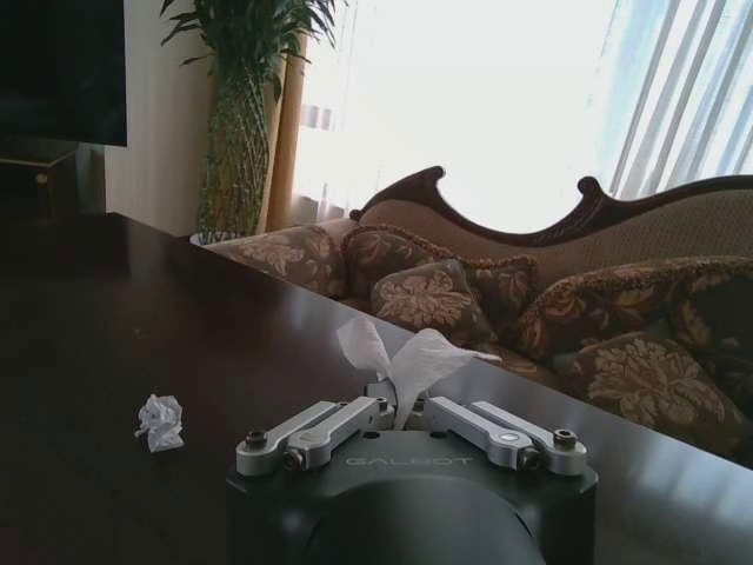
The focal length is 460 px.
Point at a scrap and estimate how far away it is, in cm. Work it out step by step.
Location: (160, 421)
Edges: (157, 395), (159, 451)
Size in pixels = sqrt((159 - 157)**2 + (451 - 395)**2) = 56 px
Actual size ~ 4.5 cm
Depth = focal length * actual size / size in pixels = 460 * 4.5 / 56 = 37.0 cm
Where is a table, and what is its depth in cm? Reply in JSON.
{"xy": [94, 319], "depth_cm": 49.2}
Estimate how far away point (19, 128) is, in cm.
200.7
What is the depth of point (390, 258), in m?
1.629
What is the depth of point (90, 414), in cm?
35.7
